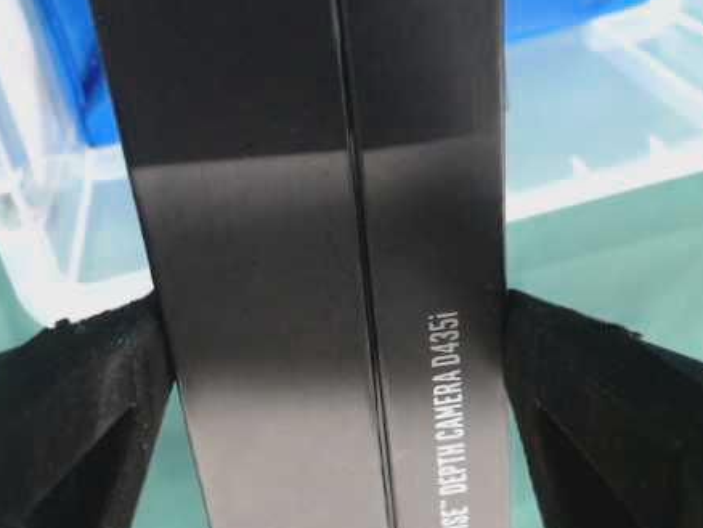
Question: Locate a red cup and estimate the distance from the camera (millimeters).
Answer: no red cup in this image

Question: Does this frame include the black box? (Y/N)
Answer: Y

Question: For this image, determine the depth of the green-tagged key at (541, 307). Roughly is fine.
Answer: green-tagged key not found

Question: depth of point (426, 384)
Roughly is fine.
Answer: 159 mm

